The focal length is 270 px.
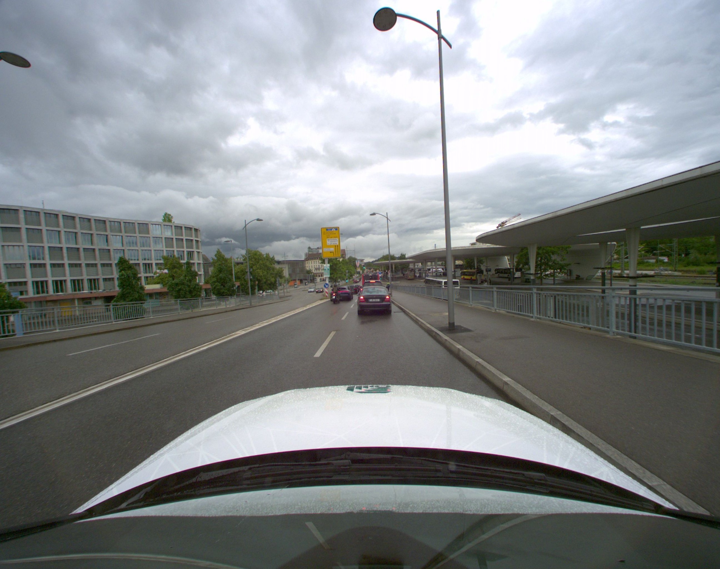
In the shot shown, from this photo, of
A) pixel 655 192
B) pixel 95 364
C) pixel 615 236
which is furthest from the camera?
pixel 615 236

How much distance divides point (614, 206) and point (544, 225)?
190 inches

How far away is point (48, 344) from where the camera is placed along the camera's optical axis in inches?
347

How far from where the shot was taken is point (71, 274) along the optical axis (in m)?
61.7

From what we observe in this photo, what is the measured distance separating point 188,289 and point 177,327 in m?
11.2

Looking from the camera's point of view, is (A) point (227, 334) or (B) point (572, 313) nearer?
(B) point (572, 313)

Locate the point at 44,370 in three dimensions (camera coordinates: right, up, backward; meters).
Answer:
(-6.58, -1.77, -5.52)

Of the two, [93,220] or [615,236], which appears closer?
[615,236]

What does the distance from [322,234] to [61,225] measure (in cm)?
6879

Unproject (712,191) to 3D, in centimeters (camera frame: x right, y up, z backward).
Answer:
(1118, 290, -866)

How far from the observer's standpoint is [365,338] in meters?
7.48

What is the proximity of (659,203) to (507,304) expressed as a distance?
23.9 feet

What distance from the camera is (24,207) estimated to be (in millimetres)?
55870

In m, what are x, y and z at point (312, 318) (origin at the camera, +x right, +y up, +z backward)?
(-2.39, -1.58, -12.20)

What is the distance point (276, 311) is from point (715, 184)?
1957cm

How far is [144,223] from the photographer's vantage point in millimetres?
74076

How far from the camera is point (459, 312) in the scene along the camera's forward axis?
35.2 ft

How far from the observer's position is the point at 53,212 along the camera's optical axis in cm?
5922

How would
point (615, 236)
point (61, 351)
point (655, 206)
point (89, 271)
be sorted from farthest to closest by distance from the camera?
point (89, 271), point (615, 236), point (655, 206), point (61, 351)

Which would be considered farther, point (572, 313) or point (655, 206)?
point (655, 206)

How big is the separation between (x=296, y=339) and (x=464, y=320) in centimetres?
522

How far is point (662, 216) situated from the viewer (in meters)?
11.6

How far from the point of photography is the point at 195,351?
6296 millimetres
